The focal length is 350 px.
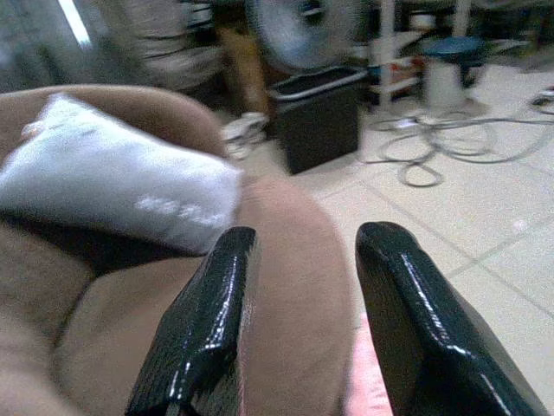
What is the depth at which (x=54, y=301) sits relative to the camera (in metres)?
0.62

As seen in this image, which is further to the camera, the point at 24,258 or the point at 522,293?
the point at 522,293

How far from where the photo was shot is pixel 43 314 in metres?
0.60

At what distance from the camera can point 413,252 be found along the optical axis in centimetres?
7.5

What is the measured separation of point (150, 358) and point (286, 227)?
0.65 m

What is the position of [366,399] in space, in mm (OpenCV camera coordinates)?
(123, 261, 481)

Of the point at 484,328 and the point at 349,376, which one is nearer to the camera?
the point at 484,328

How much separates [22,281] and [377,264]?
2.199 feet

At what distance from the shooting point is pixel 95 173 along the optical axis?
0.60 m

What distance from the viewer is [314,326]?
0.54 m

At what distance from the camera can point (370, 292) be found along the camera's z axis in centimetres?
8.6

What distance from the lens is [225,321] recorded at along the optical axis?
0.06 metres

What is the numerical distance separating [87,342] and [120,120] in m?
0.47

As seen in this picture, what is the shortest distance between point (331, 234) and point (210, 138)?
1.266 ft

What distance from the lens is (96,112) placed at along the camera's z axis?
0.71 meters

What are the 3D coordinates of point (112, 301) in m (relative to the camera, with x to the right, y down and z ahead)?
(-0.301, 0.170, 0.651)

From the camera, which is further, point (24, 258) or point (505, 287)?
point (505, 287)

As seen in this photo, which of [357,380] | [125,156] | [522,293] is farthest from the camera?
[522,293]

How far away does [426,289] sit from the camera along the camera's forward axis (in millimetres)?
65

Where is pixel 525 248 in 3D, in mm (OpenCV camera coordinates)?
(735, 118, 1041)

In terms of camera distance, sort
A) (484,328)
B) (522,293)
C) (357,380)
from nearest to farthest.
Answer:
1. (484,328)
2. (357,380)
3. (522,293)

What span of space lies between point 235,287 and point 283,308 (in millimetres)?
506

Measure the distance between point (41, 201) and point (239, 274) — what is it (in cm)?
63.1
